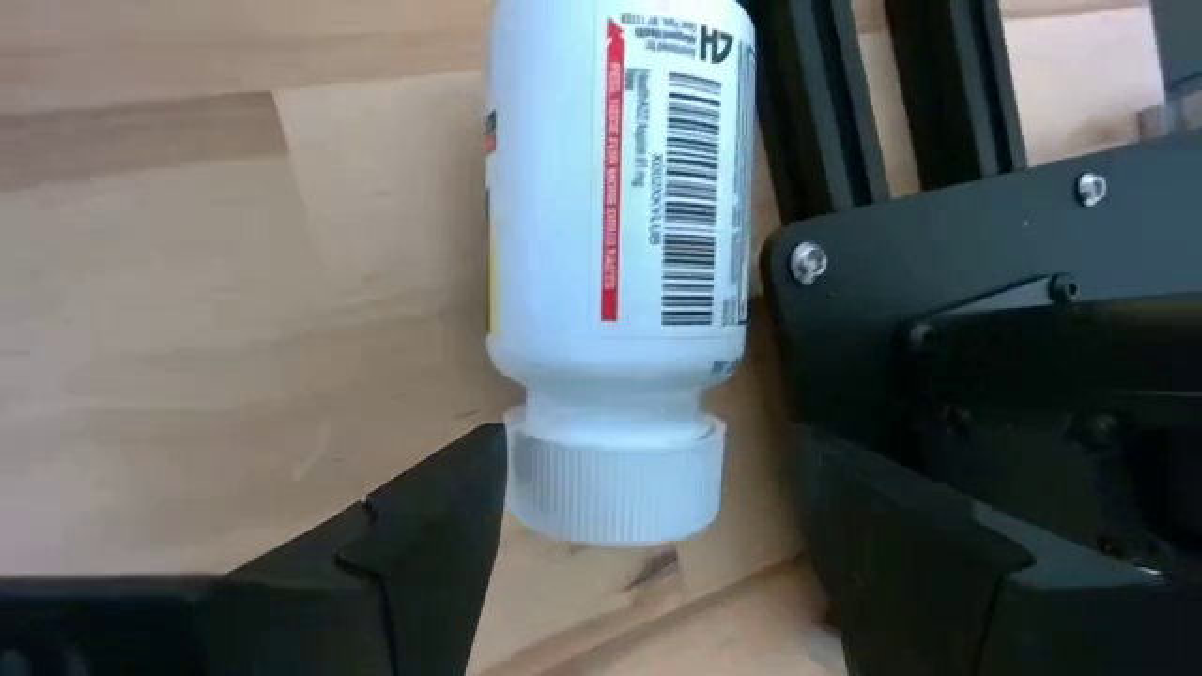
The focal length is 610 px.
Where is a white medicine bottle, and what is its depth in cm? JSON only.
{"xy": [620, 207], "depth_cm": 9.9}
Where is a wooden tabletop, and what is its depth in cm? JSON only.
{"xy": [224, 245], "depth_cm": 12.1}
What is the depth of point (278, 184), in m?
0.124
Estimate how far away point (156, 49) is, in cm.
11.7
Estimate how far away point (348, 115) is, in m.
0.129
